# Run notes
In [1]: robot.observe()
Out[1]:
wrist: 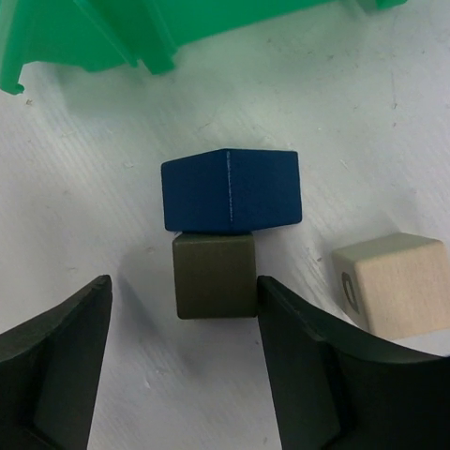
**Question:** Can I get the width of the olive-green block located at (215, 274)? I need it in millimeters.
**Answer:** 29

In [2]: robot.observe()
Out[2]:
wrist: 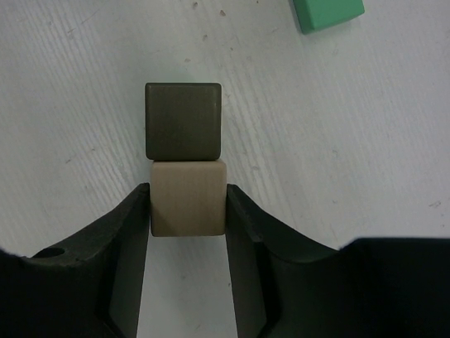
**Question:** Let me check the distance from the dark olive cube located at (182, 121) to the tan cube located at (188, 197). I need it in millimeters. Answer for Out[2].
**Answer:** 29

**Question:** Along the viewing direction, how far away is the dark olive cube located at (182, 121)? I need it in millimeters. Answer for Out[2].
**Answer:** 122

